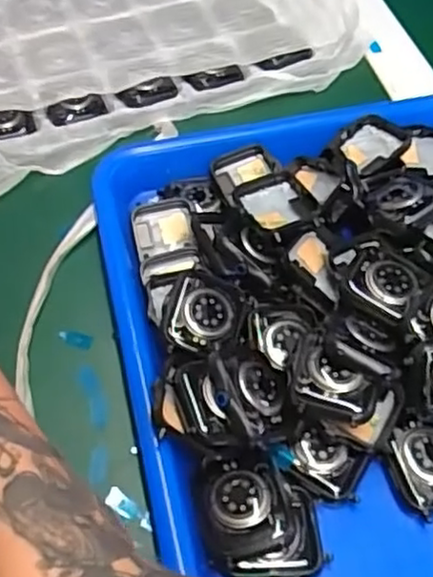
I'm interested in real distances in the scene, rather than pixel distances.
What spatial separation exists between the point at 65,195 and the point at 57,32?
0.137m

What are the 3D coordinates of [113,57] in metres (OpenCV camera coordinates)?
(-0.073, -0.165, 0.464)

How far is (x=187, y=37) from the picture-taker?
1.565 feet

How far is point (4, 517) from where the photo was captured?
215 millimetres

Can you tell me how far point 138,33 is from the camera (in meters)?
0.478

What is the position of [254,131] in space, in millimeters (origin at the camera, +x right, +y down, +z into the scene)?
(23, -96, 406)

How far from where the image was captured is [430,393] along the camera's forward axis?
31.2 centimetres

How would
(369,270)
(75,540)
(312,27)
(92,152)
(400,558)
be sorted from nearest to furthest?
(75,540), (400,558), (369,270), (92,152), (312,27)

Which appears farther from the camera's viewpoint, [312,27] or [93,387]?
[312,27]

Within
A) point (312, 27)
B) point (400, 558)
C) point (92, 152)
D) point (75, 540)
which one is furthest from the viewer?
point (312, 27)

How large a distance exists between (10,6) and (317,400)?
15.48 inches

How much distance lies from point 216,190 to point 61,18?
0.710 feet

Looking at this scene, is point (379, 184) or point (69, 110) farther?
point (69, 110)

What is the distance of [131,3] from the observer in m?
0.505

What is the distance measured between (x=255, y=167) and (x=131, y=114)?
0.307 feet

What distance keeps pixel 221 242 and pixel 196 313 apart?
0.143ft

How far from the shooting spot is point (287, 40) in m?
0.473

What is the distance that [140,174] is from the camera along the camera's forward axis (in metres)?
0.394

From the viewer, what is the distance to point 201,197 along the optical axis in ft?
1.278

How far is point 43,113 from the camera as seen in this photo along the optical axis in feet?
1.428

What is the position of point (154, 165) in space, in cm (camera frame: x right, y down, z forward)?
(-3.7, -7.4, 39.6)

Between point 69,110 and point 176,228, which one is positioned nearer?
point 176,228

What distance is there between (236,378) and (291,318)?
2.15 inches
